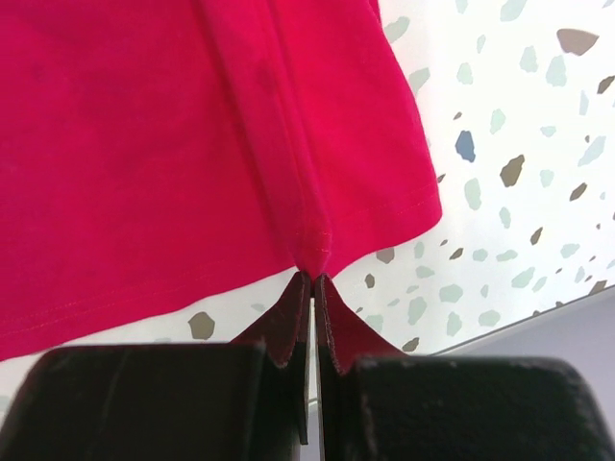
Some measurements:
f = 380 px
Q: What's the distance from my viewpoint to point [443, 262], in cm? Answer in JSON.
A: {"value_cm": 23.9}
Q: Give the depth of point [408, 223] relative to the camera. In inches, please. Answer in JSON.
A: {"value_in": 8.1}
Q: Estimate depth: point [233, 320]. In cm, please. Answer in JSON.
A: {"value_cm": 21.6}
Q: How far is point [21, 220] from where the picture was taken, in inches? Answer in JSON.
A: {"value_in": 6.5}
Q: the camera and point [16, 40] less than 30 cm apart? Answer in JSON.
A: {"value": true}
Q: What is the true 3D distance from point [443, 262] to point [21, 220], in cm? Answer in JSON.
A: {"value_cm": 22.5}
